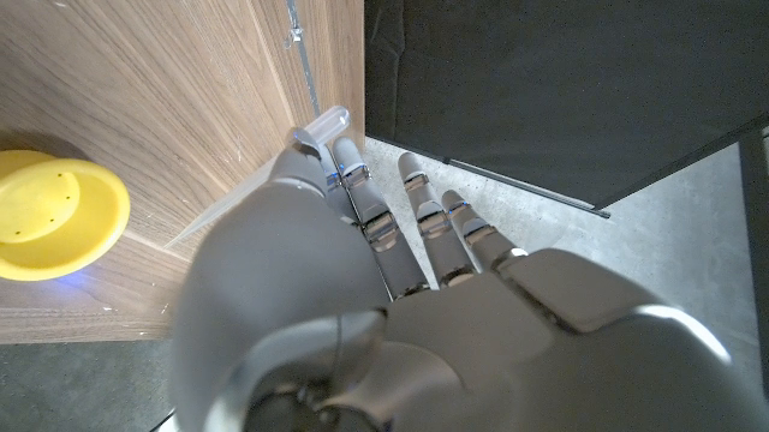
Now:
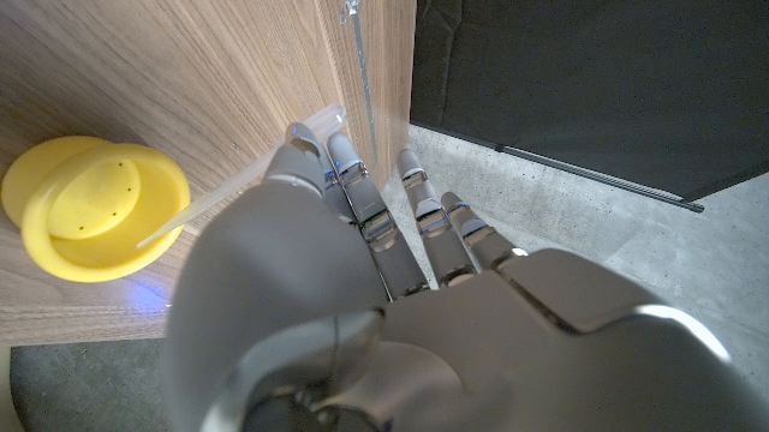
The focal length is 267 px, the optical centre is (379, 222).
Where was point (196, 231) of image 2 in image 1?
[136, 236]
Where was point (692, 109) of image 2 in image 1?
[591, 133]
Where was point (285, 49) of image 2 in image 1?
[228, 72]
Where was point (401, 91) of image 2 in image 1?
[354, 107]
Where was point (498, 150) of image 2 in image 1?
[445, 163]
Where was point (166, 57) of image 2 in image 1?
[107, 80]
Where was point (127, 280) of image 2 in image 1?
[63, 282]
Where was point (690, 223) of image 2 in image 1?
[602, 228]
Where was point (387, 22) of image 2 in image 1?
[334, 46]
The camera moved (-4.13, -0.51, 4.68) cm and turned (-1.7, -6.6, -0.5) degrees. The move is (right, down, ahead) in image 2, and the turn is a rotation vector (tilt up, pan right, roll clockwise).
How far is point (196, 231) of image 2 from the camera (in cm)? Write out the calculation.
In image 1: (136, 236)
Lens distortion: small
Without the rotation = (136, 236) rotated by (1.7, 6.6, 0.5) degrees = (187, 225)
Shift in x = 187 - 196 = -9 px, too small to triangulate
Depth ~ 28.0 cm
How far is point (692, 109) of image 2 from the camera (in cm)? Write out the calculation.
In image 1: (591, 133)
Lens distortion: small, but non-square pixels can throw off triangulation
Depth ~ 56.8 cm
